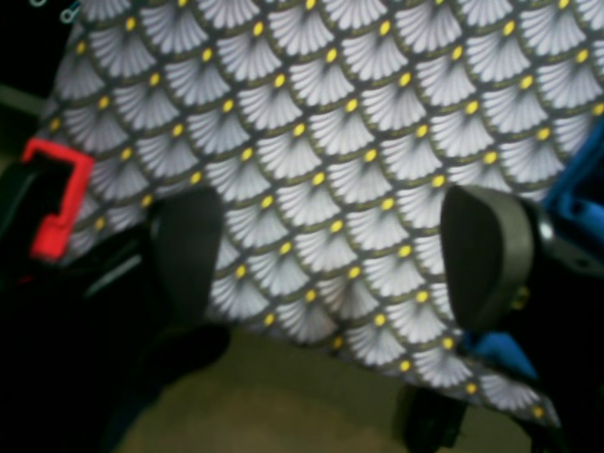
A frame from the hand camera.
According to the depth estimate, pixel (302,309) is 18cm from the camera.
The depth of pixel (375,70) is 17cm.
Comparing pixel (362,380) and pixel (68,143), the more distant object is pixel (362,380).
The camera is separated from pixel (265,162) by 18cm.
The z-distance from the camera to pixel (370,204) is 17cm.
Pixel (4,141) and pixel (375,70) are 127cm apart.
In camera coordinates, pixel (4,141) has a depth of 106cm.
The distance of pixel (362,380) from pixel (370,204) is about 95cm.
